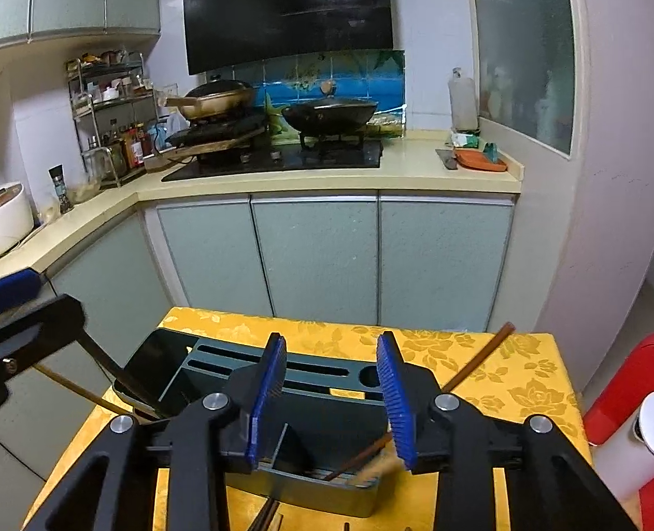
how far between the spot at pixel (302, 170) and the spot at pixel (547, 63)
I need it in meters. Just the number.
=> 0.714
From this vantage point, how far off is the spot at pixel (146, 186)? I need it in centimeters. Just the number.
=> 97.6
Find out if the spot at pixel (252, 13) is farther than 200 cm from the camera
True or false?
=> false
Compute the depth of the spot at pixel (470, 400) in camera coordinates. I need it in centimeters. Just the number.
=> 34.1
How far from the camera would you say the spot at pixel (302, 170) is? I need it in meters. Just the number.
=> 0.884
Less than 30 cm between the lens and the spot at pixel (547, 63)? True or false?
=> false
